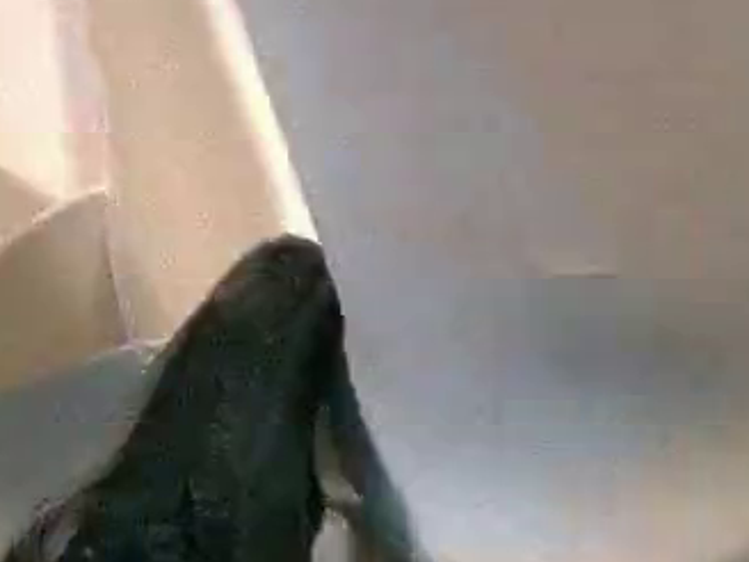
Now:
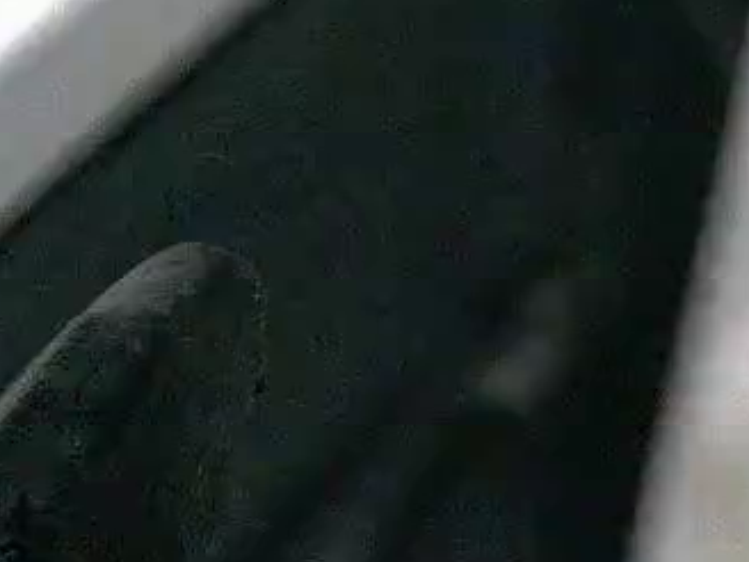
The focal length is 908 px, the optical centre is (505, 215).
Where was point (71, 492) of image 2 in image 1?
on the gripper
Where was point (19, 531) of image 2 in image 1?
on the gripper
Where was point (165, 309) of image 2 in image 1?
on the gripper
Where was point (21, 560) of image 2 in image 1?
on the gripper
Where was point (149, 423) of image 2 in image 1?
on the gripper
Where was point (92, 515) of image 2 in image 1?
on the gripper
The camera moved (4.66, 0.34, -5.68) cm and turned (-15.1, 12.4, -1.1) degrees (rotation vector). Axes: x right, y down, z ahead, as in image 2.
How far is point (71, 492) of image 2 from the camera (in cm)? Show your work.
Match in image 1: it moves with the camera, so can't triangulate
Depth by eye ≈ 6.2 cm
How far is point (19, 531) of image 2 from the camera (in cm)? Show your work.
Match in image 1: it moves with the camera, so can't triangulate
Depth by eye ≈ 5.7 cm
